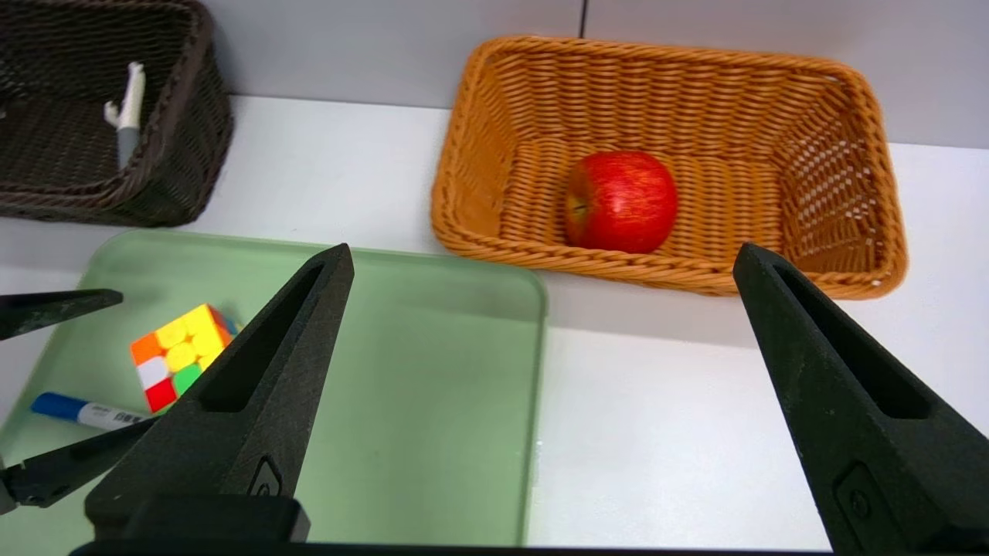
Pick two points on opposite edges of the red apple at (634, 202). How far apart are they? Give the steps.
True span ≈ 7.7 cm
Edge pixels: (566, 194), (677, 207)
Apparent span = √((677 − 566)² + (207 − 194)²) = 112 px
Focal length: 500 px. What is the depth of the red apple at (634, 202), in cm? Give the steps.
Distance = focal length × true span / apparent span = 500 × 7.7 / 112 = 34.4 cm
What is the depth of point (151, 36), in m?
0.434
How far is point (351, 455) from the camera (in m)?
0.349
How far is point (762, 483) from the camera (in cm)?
33.0
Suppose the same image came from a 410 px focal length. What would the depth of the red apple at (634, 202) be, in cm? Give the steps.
Distance = focal length × true span / apparent span = 410 × 7.7 / 112 = 28.2 cm
